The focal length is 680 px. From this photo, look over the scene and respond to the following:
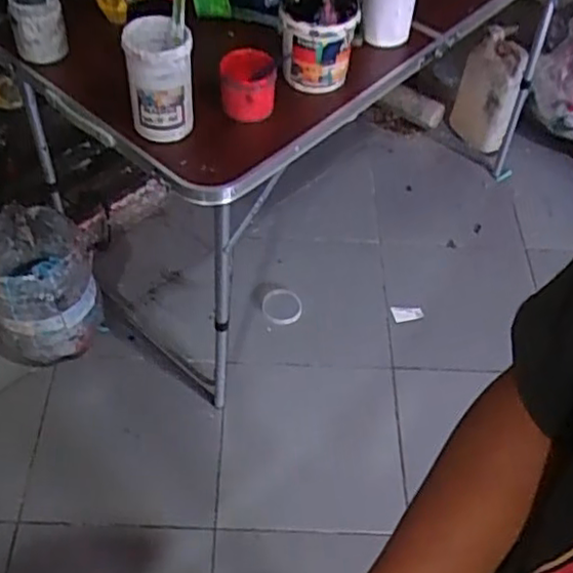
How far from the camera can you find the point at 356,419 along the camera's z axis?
1534 millimetres

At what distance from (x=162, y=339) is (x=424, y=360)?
636 millimetres

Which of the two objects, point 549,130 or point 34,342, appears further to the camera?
point 549,130

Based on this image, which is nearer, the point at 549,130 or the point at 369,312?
the point at 369,312

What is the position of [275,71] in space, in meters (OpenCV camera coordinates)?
(-0.017, -0.316, 1.019)

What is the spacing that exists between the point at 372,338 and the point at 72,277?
72.6 centimetres

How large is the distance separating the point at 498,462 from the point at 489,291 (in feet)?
5.01

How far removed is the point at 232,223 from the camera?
3.567 ft

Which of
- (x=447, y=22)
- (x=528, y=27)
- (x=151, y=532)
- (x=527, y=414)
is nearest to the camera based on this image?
(x=527, y=414)

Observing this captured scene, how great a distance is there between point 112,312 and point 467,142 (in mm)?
1135

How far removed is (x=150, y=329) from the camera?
5.387 ft

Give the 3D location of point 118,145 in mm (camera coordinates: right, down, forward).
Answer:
(-258, -216, 1049)

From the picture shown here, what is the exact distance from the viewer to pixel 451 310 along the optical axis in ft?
5.77

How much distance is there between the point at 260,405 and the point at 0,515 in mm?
586

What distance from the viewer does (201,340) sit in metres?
1.66

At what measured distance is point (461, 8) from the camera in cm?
122.8

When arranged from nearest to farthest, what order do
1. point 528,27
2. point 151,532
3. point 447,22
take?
point 447,22, point 151,532, point 528,27

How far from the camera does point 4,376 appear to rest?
1.54 m

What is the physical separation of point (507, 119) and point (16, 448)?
151.1 cm

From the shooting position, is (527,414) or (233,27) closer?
(527,414)

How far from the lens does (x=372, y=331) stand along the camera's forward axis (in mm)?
1686

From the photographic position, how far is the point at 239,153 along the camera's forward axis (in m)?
1.05

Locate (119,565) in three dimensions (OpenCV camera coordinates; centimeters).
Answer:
(-33.2, 55.3, 131.6)
